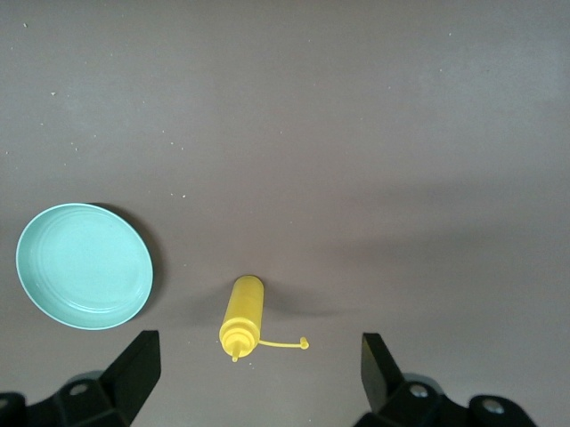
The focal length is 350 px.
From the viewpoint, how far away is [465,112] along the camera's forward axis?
481 mm

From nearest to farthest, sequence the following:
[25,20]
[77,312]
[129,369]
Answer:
1. [129,369]
2. [25,20]
3. [77,312]

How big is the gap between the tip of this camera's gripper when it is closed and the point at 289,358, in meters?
0.440

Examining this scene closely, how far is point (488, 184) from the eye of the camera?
50.4 cm

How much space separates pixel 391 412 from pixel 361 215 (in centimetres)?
42.8

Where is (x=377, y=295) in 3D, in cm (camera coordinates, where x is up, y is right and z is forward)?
(-12.7, 14.1, 54.0)

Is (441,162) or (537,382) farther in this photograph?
(537,382)

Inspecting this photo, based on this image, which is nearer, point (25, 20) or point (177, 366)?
point (25, 20)

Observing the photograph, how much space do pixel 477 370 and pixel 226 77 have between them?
2.010 feet

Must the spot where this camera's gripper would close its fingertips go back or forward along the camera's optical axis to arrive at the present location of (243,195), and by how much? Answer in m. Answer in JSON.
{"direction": "forward", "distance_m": 0.340}

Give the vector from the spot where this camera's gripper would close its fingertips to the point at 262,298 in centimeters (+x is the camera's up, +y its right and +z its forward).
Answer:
(-5.7, -2.4, 31.9)

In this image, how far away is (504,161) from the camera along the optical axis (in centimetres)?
49.6

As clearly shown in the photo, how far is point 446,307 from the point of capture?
0.547 m

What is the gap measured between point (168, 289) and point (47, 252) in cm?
18.8

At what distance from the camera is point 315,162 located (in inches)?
19.43

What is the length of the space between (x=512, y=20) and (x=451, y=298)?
40.3 cm

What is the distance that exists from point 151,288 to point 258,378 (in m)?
0.232

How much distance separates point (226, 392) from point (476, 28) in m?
0.670

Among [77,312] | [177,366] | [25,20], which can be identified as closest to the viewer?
[25,20]

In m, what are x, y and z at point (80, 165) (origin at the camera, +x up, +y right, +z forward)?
(0.072, -0.298, 0.494)

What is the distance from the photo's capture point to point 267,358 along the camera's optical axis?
0.567 meters

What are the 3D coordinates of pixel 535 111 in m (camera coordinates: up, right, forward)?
(0.146, 0.351, 0.481)

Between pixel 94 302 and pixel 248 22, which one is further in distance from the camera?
pixel 94 302

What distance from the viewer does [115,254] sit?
20.45 inches

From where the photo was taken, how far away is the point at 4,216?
0.511m

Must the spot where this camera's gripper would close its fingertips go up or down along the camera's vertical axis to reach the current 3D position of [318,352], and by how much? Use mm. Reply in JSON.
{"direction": "down", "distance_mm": 167}

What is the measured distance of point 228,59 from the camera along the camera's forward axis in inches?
18.20
